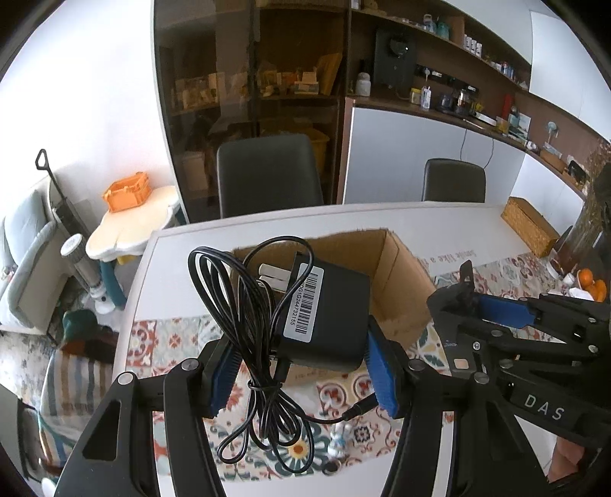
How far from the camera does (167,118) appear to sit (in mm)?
789

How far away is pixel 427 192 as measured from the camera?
2.239 ft

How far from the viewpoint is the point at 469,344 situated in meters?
0.099

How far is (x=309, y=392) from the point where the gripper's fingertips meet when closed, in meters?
0.236

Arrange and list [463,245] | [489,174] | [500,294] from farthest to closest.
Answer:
[489,174]
[463,245]
[500,294]

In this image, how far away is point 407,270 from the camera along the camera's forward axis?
0.992ft

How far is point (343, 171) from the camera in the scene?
1.088 metres

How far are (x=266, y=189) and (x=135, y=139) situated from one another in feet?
3.377

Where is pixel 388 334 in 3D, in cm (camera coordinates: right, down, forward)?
(9.4, 8.1, 23.6)

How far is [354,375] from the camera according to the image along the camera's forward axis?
32.3 centimetres

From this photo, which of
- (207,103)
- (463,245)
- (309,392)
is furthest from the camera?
(207,103)

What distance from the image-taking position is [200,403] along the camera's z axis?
62 mm

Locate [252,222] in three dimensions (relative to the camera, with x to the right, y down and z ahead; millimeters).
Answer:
(-129, -97, 592)

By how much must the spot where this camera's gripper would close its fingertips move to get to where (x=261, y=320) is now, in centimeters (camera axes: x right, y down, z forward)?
(-1.8, -0.9, -3.3)

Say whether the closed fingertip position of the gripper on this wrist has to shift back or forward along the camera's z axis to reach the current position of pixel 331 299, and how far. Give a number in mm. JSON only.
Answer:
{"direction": "back", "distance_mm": 25}

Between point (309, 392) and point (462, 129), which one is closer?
point (309, 392)

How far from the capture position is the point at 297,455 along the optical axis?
0.771 ft

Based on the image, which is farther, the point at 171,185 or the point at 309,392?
the point at 171,185

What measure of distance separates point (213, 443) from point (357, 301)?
312 millimetres

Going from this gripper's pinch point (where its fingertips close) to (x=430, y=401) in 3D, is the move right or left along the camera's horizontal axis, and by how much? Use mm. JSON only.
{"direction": "right", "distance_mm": 41}

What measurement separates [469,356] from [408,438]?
0.354 ft

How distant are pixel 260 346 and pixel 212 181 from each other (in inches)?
49.13

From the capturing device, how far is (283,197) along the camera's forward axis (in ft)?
2.897

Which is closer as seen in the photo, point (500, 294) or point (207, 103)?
point (500, 294)

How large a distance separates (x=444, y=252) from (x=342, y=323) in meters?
0.542

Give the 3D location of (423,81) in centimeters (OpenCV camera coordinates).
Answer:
(78.1, -115.3, 103.9)

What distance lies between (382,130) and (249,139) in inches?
23.44
